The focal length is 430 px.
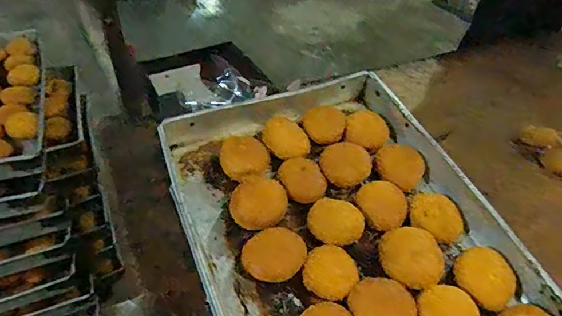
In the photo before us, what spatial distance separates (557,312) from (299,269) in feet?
1.083

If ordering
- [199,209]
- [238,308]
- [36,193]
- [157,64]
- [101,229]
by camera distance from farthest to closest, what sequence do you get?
[157,64], [101,229], [36,193], [199,209], [238,308]

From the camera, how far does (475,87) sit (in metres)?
1.043

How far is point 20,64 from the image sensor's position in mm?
1199

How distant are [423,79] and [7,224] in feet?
3.511

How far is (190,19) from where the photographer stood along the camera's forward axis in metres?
2.591

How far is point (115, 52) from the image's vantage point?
184.0cm

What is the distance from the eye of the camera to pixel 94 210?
46.27 inches

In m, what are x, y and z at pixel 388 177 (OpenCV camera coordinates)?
(0.171, 0.031, 0.681)

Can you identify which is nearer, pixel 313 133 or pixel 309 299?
pixel 309 299

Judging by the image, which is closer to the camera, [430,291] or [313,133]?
[430,291]

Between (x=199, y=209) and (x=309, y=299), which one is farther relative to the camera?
(x=199, y=209)

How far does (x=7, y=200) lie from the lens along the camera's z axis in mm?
937

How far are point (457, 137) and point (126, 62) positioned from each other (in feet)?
4.720

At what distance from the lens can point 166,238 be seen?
752 mm

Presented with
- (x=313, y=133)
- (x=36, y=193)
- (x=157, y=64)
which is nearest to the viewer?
(x=313, y=133)

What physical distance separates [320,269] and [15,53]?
1112 mm

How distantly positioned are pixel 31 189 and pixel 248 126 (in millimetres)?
547

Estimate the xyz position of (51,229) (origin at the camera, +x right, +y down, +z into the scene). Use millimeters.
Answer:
(-576, 181, 1075)

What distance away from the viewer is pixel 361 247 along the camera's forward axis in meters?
0.624

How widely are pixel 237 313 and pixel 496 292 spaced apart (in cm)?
33.6

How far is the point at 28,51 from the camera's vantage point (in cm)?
122.6

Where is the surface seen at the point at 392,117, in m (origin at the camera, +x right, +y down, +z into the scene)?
(0.206, -0.075, 0.789)
